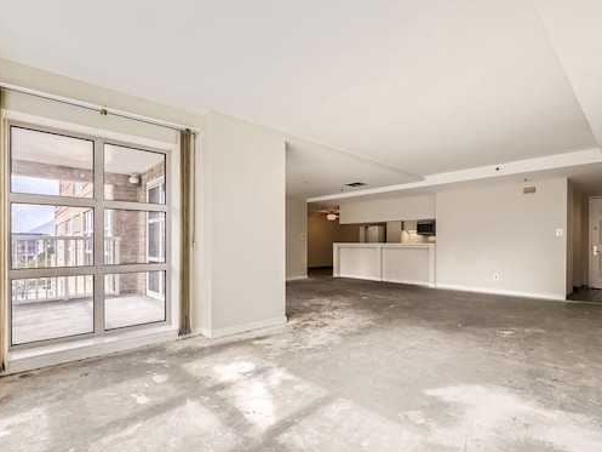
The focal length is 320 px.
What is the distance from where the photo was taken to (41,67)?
3.00 meters

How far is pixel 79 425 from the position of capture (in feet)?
6.46

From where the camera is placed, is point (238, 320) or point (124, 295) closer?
point (238, 320)

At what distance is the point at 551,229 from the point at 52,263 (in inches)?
326

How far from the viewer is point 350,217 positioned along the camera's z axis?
35.6 feet

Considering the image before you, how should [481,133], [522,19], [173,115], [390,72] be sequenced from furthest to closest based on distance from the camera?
[481,133]
[173,115]
[390,72]
[522,19]

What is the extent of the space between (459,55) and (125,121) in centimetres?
331

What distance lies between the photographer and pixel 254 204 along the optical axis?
417cm

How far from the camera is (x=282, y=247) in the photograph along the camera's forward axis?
4.42m

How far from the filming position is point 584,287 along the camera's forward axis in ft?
26.0

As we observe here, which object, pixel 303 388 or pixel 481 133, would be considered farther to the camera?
pixel 481 133

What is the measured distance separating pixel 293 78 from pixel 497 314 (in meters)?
4.68

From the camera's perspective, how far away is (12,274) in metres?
2.89

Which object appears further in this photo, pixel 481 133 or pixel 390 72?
pixel 481 133

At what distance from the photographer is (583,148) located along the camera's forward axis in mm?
5245

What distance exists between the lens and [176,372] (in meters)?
2.79

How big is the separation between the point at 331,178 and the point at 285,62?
4.59 m

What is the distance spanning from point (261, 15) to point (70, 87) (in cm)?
216

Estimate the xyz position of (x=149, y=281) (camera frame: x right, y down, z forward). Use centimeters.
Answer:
(-202, 75, 426)

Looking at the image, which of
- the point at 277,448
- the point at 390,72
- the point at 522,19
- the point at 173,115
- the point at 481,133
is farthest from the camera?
the point at 481,133

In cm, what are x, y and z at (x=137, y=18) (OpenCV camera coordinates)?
(-116, -146, 233)

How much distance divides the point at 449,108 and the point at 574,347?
2984mm

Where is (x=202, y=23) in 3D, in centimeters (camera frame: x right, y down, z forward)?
(-71, -145, 237)
